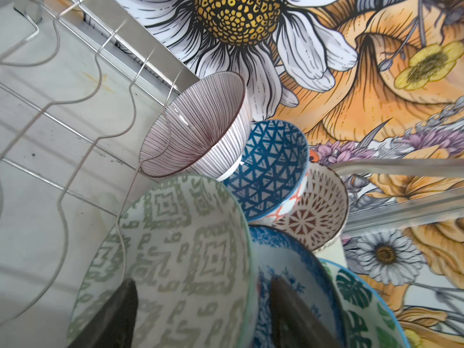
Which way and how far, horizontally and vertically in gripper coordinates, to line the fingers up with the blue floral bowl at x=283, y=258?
6.4 centimetres to the right, 4.7 centimetres down
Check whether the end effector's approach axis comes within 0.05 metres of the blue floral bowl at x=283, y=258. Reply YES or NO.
NO
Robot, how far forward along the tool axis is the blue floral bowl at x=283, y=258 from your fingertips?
5.8 centimetres
